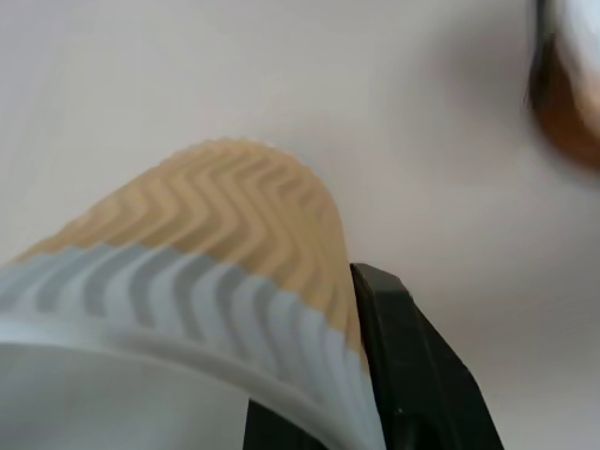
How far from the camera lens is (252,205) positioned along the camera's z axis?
0.247 ft

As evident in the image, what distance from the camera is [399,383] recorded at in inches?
2.42

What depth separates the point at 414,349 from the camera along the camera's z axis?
0.065 meters

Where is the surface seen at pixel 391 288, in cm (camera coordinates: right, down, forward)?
(1.5, 1.0, 7.5)

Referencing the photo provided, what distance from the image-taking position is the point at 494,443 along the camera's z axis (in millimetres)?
59

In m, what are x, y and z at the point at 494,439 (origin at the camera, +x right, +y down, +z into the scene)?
(0.025, 0.028, 0.059)

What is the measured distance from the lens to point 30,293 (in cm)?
5.6

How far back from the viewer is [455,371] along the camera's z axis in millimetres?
64

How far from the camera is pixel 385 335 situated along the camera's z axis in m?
0.066

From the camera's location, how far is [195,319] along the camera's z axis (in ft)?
0.181

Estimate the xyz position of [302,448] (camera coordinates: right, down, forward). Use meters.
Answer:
(0.000, 0.028, 0.057)

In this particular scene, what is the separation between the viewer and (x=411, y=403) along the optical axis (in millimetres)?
60
